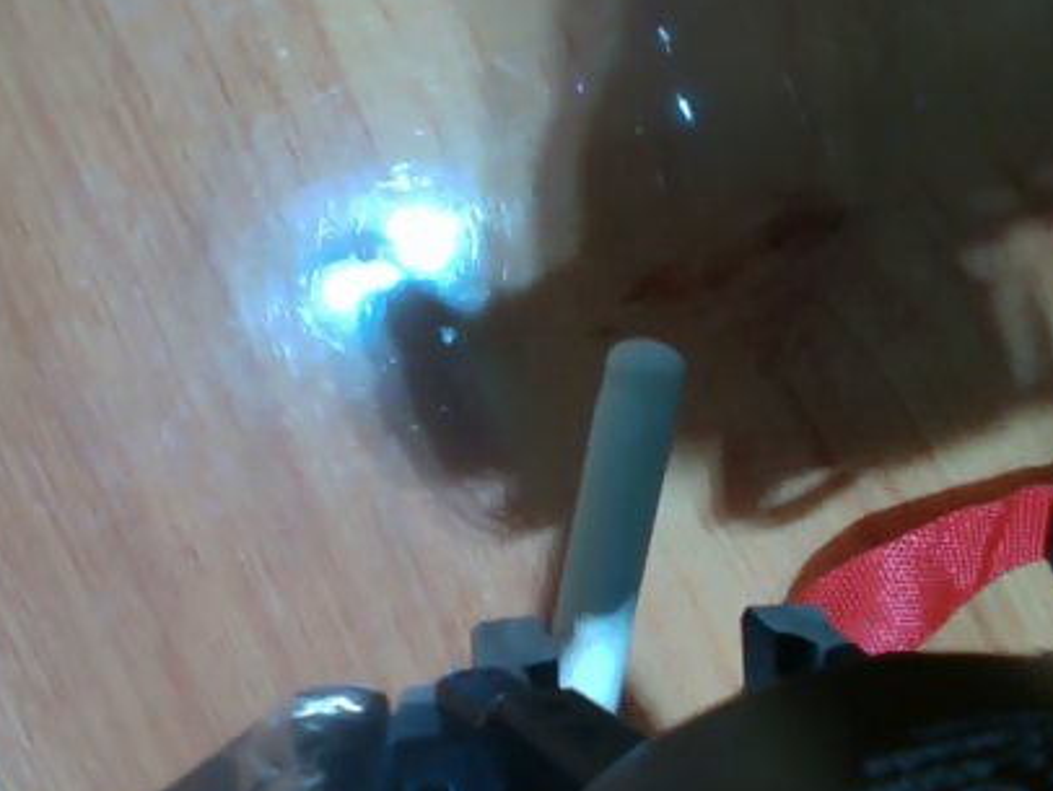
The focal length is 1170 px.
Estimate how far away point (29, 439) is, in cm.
28.3
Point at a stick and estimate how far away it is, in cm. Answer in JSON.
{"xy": [615, 509], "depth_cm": 21.3}
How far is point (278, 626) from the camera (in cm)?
29.3
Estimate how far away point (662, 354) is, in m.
0.210
